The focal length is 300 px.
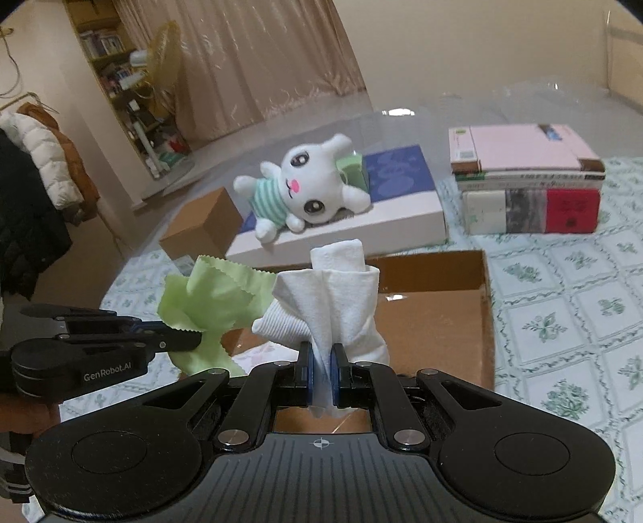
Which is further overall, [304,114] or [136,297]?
[304,114]

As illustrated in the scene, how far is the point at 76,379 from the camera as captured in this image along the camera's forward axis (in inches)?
4.02

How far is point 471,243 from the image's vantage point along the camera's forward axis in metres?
0.392

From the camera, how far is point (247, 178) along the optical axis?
0.438m

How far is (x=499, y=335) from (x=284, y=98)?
1.937m

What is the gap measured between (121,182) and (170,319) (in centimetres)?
173.7

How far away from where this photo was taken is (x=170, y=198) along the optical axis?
4.795 feet

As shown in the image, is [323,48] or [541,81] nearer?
[541,81]

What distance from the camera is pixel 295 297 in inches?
5.07

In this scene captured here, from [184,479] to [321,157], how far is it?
0.422m

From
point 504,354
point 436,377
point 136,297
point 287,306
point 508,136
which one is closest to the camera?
point 436,377

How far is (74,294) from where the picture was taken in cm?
113.1

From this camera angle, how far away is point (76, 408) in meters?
0.425

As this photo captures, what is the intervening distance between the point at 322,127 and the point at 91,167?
1.307m

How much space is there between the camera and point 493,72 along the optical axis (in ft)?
2.737

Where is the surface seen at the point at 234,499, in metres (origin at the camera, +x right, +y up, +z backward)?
(-0.014, -0.037, -0.039)

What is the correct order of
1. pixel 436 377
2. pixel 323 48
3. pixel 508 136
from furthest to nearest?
pixel 323 48
pixel 508 136
pixel 436 377

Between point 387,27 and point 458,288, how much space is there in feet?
3.478

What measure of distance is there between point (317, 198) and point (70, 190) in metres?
1.089

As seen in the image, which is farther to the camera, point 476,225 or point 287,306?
point 476,225

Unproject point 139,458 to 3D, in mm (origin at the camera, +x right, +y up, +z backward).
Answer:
(-36, -35, -43)

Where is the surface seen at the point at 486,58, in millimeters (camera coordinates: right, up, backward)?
(650, 859, -801)

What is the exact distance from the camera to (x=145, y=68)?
1147mm
